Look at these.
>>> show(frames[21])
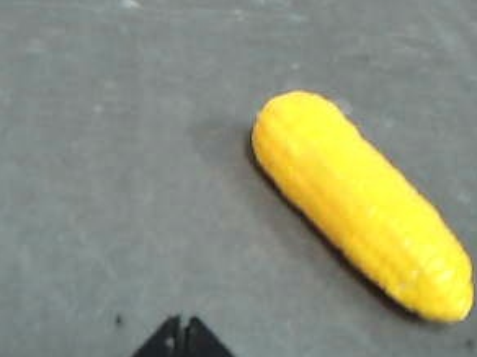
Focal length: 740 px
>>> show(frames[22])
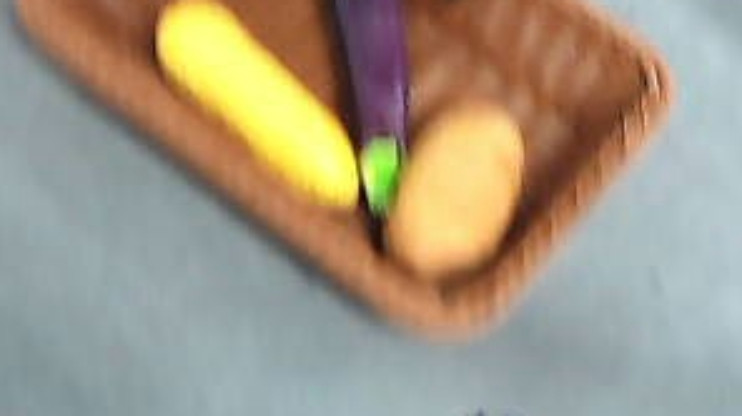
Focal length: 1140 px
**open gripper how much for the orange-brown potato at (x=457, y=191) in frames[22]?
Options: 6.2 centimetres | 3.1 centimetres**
6.2 centimetres

